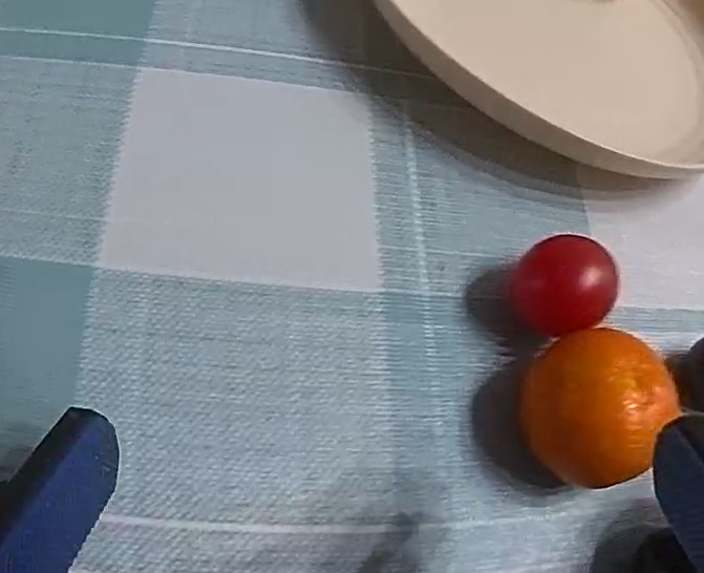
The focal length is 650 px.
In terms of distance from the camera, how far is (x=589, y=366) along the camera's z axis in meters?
0.148

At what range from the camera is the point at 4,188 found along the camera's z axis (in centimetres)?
16.4

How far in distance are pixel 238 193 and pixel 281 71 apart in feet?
0.172

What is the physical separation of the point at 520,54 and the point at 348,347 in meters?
0.143

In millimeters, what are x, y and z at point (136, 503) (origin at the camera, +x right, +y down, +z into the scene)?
(-50, 51, 138)

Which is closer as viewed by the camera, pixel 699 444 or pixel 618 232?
pixel 699 444

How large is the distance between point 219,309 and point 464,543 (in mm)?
86

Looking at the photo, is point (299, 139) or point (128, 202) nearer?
point (128, 202)

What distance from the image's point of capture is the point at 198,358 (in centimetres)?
15.8

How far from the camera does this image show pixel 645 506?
0.165 meters

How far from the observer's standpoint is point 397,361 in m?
0.170

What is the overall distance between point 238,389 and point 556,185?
127mm

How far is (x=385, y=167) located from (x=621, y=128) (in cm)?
10.2

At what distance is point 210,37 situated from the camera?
0.206 meters

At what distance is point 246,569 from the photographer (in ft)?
0.450

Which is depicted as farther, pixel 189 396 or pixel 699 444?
pixel 189 396

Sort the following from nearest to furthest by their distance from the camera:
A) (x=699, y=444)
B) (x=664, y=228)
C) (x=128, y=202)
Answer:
(x=699, y=444) < (x=128, y=202) < (x=664, y=228)

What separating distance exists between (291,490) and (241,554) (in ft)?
0.065

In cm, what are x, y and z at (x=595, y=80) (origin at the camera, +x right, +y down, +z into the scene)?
(9.9, -8.3, 24.1)

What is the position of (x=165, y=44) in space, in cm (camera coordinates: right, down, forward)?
(-6.4, -8.0, 20.1)

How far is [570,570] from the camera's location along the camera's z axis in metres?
0.153

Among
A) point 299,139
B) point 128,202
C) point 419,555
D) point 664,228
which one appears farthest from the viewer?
point 664,228

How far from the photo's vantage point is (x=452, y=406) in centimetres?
16.7
